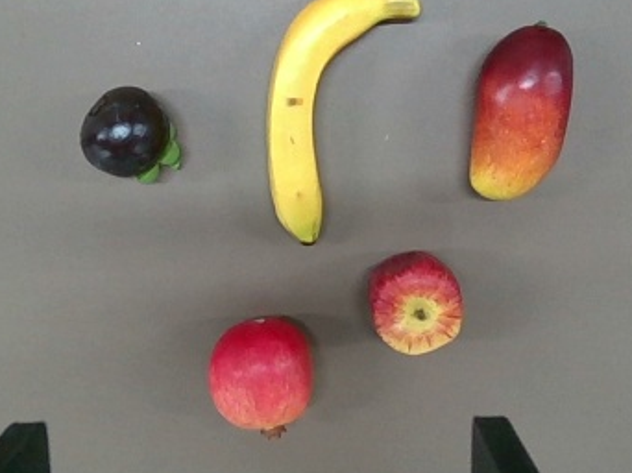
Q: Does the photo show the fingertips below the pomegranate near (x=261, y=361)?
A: Yes.
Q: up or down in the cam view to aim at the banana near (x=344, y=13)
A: Direction: up.
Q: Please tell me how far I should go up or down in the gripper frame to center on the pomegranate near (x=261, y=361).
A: Shift 10.1 centimeters down.
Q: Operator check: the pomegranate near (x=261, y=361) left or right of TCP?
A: Left, no doubt.
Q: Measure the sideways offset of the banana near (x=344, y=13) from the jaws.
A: Best guess: 3.2 centimeters to the right.
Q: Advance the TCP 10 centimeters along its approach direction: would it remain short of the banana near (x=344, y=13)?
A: Yes.
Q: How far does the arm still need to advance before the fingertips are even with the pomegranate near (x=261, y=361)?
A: Roughly 31.9 centimeters ahead of the tips.
